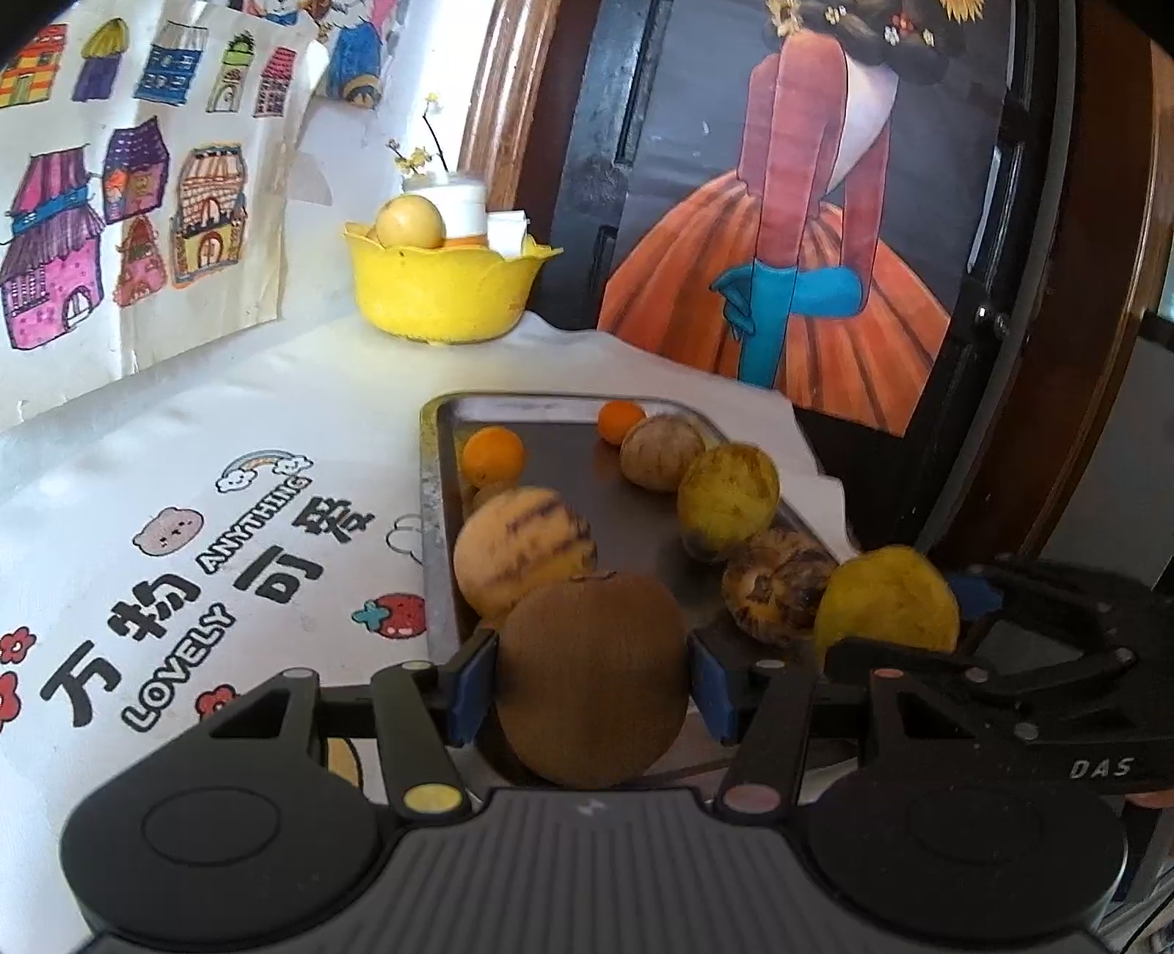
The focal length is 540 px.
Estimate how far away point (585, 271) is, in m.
0.794
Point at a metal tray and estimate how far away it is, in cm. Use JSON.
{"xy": [558, 437], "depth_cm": 35.8}
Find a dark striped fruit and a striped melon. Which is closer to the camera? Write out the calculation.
Dark striped fruit: at (775, 588), depth ≈ 20.9 cm
Striped melon: at (518, 555), depth ≈ 18.2 cm
Compare the depths: 18.2 < 20.9
Answer: striped melon
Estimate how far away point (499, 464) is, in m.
0.277
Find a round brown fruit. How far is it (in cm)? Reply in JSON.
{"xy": [593, 679], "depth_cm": 12.0}
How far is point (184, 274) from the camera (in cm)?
27.5
